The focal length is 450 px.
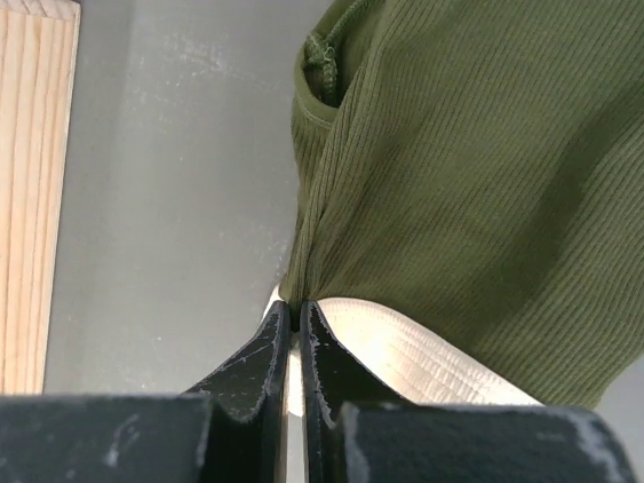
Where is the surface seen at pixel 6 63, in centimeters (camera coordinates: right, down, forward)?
(-10.8, -6.1, 15.0)

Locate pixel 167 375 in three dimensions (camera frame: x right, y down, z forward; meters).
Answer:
(-0.079, 0.069, 0.225)

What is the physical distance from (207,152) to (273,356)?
0.111 meters

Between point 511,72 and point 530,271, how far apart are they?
0.204 feet

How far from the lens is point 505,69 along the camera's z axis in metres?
0.138

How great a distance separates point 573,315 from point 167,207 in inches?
6.25

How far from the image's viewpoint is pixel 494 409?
0.034 metres

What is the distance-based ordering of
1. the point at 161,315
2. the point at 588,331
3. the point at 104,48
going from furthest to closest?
the point at 161,315, the point at 104,48, the point at 588,331

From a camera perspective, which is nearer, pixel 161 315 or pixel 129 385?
pixel 161 315

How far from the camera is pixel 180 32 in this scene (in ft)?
0.548

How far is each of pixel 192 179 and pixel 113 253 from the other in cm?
5.8

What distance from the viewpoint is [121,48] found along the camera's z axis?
17.4cm

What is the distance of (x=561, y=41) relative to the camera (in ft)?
0.437

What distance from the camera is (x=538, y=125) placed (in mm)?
141

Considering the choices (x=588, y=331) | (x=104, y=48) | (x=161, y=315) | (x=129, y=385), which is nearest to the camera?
(x=588, y=331)

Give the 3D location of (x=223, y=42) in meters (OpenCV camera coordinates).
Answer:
(-0.036, -0.073, 0.165)

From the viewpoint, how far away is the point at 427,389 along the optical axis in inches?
6.37

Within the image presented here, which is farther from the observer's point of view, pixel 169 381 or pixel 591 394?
pixel 169 381

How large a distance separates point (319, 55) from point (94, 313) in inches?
6.64

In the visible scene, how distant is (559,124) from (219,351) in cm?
16.8

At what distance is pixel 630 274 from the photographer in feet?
0.450

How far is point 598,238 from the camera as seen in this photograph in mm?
136

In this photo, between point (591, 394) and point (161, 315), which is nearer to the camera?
point (591, 394)
